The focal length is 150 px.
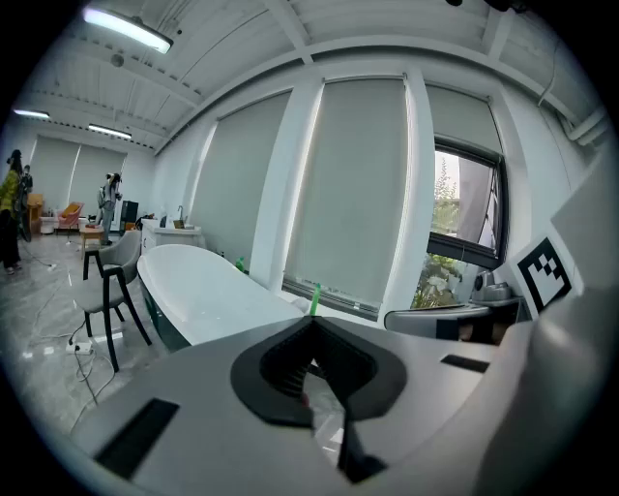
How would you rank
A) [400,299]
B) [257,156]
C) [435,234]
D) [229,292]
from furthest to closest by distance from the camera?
[257,156], [229,292], [435,234], [400,299]

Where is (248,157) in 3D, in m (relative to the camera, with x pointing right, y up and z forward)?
(-0.636, 0.918, 1.304)

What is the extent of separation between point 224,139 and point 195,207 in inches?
38.55

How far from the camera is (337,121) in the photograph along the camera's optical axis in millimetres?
953

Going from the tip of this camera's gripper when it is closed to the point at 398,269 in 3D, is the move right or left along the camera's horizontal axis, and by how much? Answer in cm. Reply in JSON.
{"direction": "right", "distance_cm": 47.6}

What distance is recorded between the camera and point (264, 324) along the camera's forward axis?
0.87 m

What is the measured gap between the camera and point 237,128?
4.608ft

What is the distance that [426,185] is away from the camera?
2.010 ft

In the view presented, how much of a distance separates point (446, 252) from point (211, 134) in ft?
10.10

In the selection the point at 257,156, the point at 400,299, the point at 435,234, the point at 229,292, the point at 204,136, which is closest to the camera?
the point at 400,299

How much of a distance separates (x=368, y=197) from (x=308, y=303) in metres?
0.82

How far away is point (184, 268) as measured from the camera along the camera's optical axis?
3.077 feet

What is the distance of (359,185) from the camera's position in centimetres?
91.0

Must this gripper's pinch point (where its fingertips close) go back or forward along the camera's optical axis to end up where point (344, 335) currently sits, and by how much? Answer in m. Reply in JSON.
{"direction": "back", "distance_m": 0.034}

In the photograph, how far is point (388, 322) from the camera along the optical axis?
12.9 centimetres

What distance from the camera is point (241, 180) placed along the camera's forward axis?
1.33 m

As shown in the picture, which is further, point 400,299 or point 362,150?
point 362,150

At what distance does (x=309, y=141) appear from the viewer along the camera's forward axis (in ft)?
3.41

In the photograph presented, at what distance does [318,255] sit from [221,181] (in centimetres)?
140.7

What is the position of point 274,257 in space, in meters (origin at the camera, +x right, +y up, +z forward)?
(-0.248, -0.075, 0.997)

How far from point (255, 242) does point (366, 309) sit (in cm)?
98.2

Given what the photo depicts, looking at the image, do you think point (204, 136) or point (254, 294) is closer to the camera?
point (254, 294)

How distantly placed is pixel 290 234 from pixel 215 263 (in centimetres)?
68.9

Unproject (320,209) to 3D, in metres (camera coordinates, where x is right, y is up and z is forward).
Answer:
(0.076, 0.260, 1.014)

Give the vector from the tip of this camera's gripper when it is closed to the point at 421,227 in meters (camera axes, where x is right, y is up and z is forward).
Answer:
(0.551, 0.150, 0.517)

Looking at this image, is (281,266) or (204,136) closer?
(281,266)

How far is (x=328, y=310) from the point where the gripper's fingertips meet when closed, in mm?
1034
